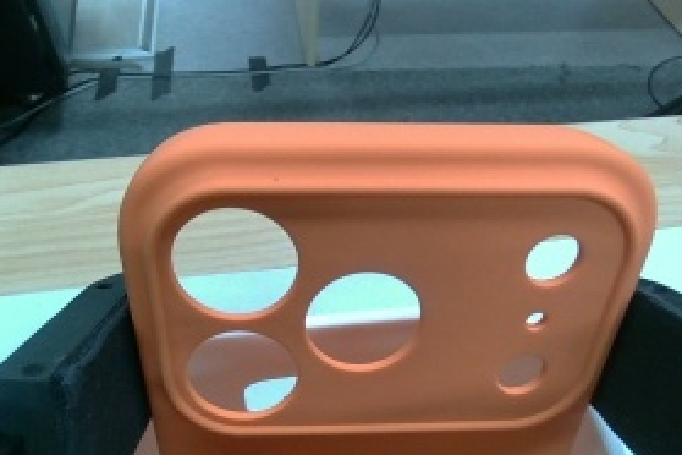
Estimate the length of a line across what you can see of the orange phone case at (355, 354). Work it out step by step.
Actual size ≈ 6.6 cm
Edges: (143, 354), (605, 354)
Size in the image = 605 - 143 = 462 px
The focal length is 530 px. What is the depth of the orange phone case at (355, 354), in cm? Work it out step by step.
Distance = focal length · actual size / size in the image = 530 · 6.6 / 462 = 7.6 cm
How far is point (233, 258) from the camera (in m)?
0.26
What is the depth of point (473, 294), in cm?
7.1
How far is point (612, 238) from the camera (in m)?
0.07
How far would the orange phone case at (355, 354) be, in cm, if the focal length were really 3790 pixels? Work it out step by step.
Distance = focal length · actual size / size in the image = 3790 · 6.6 / 462 = 54.1 cm
